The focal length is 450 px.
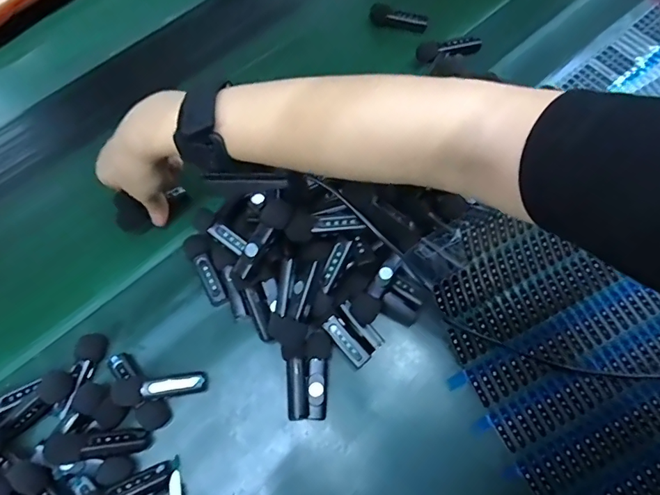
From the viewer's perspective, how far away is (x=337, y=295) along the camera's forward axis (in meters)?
0.363

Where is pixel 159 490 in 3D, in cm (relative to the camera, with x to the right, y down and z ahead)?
(-12.2, 17.3, 32.3)

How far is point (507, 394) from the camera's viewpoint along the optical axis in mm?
354

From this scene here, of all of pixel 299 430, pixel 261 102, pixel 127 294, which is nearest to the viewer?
pixel 261 102

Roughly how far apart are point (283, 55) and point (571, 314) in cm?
87.8

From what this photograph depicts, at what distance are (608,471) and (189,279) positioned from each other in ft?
1.172

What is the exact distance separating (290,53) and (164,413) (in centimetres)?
89.1

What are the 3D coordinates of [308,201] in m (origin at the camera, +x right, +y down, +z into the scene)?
(-0.017, -0.036, 0.354)

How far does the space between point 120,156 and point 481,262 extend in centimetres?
28.0

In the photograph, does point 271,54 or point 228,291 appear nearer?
point 228,291

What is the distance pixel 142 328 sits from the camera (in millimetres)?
376

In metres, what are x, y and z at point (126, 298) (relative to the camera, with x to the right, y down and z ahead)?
(-0.172, 0.043, 0.383)

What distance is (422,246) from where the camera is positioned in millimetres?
374

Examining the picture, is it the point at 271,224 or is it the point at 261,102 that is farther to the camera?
the point at 271,224

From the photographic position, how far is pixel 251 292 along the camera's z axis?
352 millimetres

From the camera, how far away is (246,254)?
0.333m

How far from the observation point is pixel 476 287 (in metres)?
0.362

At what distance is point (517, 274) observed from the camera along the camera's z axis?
373 mm

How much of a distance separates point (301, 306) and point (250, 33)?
0.843 metres

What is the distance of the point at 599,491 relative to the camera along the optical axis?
0.331m

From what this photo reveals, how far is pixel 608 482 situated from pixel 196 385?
0.313 m

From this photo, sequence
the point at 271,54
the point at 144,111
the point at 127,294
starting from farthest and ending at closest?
1. the point at 271,54
2. the point at 127,294
3. the point at 144,111

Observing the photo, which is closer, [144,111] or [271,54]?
[144,111]
